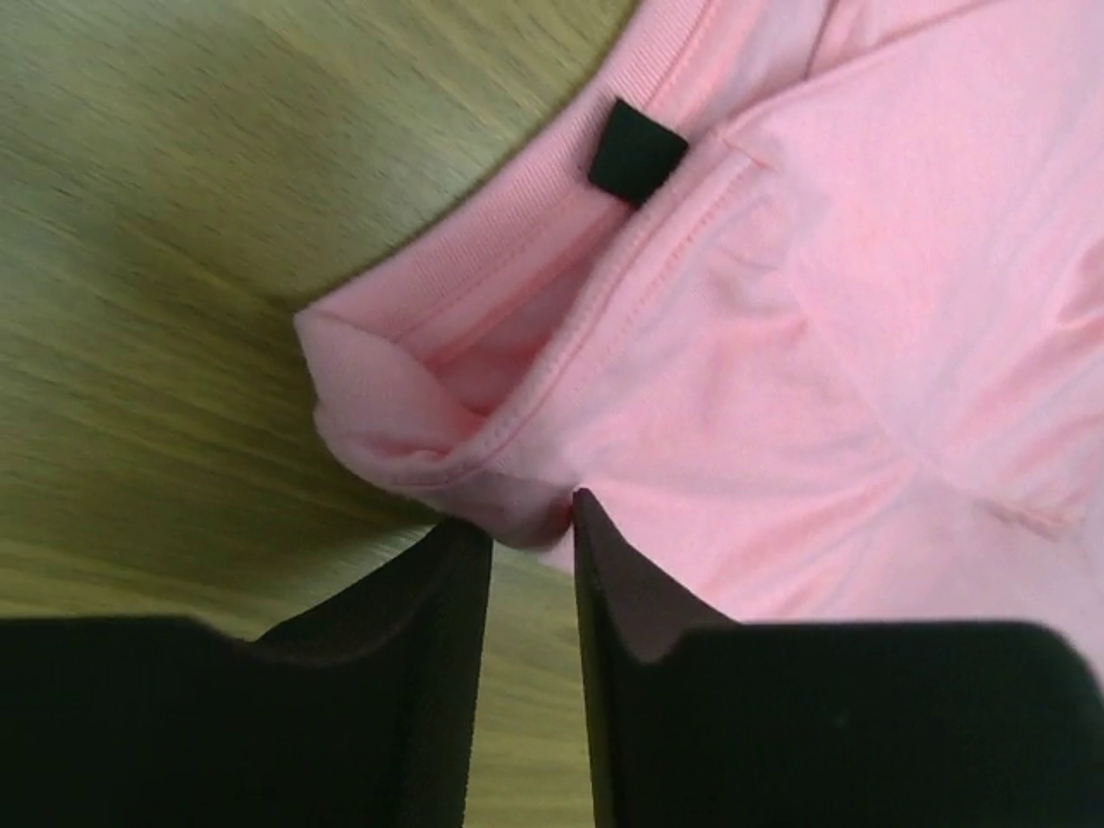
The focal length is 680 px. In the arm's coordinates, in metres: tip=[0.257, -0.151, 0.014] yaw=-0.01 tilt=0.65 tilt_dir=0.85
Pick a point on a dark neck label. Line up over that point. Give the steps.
Dark neck label: at (635, 147)
Where the gripper would land: (530, 497)
Offset right in the picture ≈ 0.021 m
Offset up in the picture ≈ 0.071 m
Picture right, in the arm's axes = (cos(yaw), sin(yaw)) = (cos(-0.01), sin(-0.01)) = (1.000, -0.010)
Picture up, in the arm's axes = (-sin(yaw), cos(yaw)) = (0.010, 1.000)
Move = offset right × picture right + offset up × picture up = 0.021 × (1.000, -0.010) + 0.071 × (0.010, 1.000) = (0.022, 0.071) m
New position = tip + move = (0.257, -0.151) + (0.022, 0.071) = (0.279, -0.080) m
Distance to move = √(0.022² + 0.071²) = 0.074 m
Lined up before the move (within 0.02 m)? 0.074 ≥ 0.02, so no
